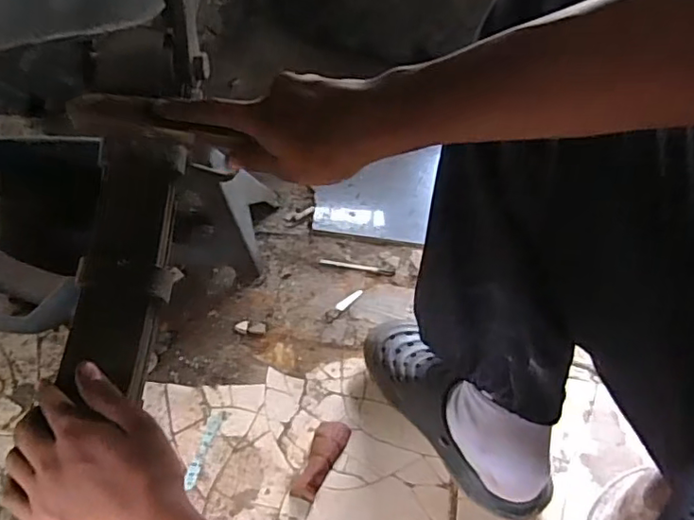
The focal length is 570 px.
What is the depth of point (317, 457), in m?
0.670
